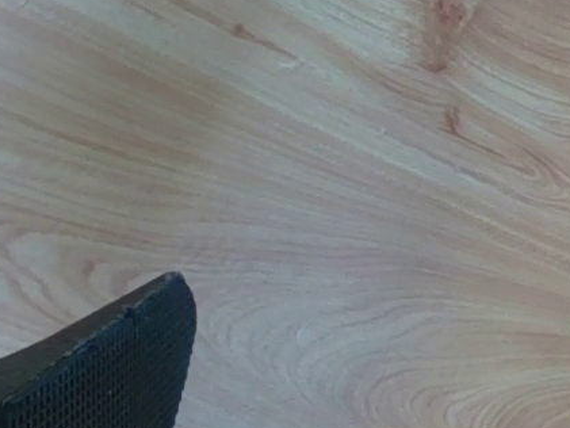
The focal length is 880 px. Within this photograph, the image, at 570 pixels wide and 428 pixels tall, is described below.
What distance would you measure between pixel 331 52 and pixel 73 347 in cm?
18.1

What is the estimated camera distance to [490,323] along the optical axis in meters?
0.303

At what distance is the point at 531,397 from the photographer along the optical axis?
31.2 cm

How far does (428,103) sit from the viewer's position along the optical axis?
11.33 inches

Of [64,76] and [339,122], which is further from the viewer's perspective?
[339,122]

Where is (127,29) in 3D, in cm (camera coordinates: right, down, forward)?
(-4.3, -5.3, 26.1)

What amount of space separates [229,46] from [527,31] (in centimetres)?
10.4

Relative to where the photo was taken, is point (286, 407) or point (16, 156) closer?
point (16, 156)

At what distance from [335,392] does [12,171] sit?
11.9 cm

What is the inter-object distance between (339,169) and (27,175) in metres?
0.090

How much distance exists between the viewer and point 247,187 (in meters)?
0.275

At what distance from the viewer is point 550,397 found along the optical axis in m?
0.314

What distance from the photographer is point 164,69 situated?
0.265 metres

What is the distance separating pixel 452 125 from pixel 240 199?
7.5 cm

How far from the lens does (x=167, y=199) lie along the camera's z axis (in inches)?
10.61

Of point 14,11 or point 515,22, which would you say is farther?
point 515,22

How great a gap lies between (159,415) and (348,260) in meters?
0.154

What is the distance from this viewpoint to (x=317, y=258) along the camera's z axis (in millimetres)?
284

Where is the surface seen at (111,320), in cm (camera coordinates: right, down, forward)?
(-2.3, 1.4, 12.7)

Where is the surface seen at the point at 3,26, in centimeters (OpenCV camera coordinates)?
(-7.4, -5.1, 25.2)

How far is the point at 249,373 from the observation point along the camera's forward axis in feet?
0.926
